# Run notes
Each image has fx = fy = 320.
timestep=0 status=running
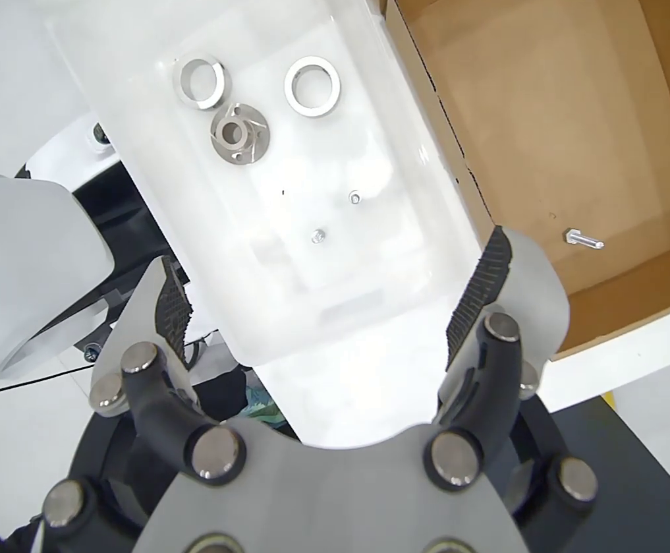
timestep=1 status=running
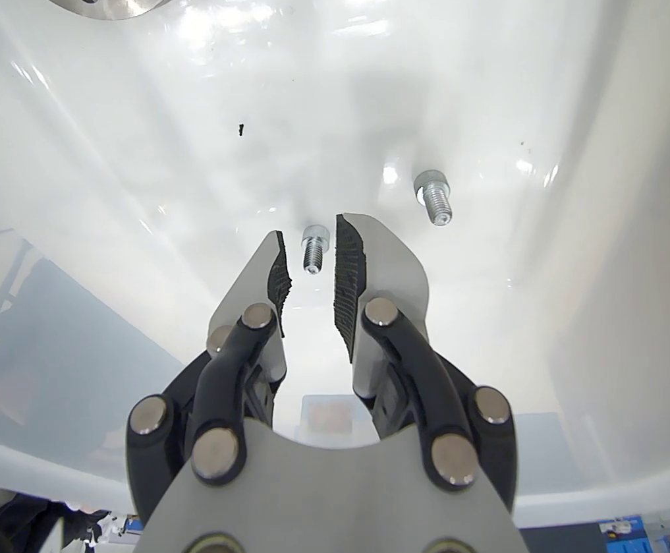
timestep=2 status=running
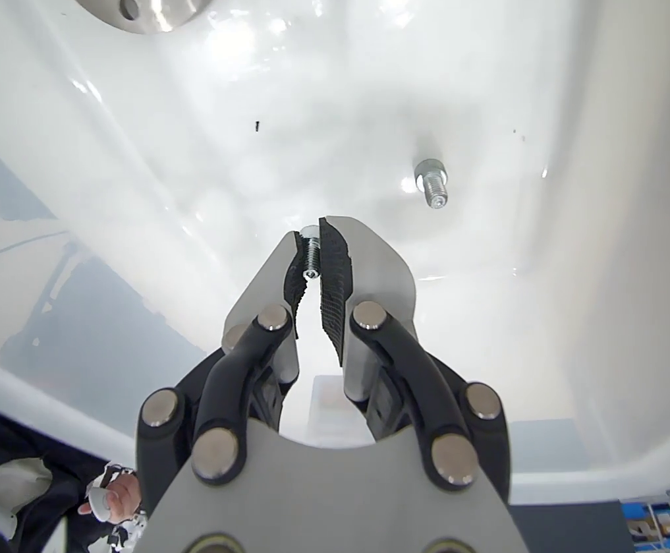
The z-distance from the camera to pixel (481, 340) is 0.22 m.
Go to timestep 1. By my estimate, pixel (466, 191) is 0.12 m from the camera.
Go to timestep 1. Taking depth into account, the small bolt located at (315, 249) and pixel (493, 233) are 0.08 m apart.
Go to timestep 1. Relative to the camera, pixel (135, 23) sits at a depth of 0.08 m.
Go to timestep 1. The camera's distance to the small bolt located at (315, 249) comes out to 0.14 m.
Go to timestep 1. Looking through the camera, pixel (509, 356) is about 0.23 m away.
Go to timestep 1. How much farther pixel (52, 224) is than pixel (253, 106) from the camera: 0.05 m.
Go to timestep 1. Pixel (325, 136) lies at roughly 0.11 m from the camera.
